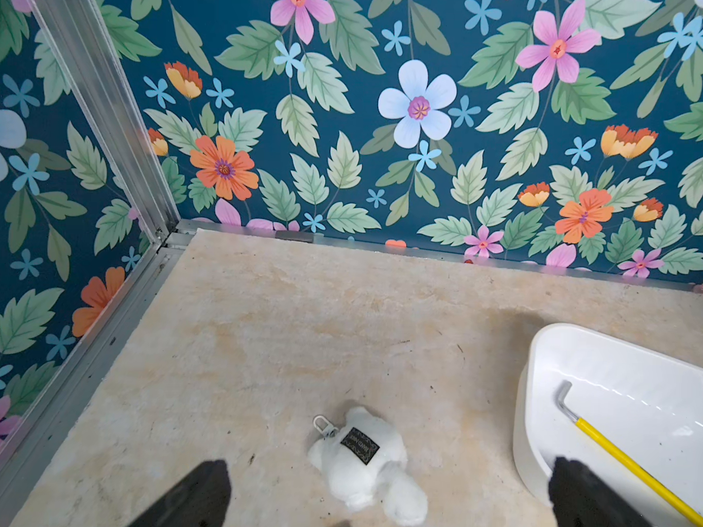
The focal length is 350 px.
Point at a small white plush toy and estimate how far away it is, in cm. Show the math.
Pixel: (359, 456)
Edges: (335, 432), (422, 523)
Size in the image = sqrt((422 - 335)^2 + (523 - 432)^2) = 126 px
True size ≈ 9.5 cm
Distance = focal length * true size / size in the image = 350 * 9.5 / 126 = 26.4 cm
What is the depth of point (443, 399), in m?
0.365
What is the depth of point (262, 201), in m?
0.491
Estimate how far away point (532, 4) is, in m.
0.326
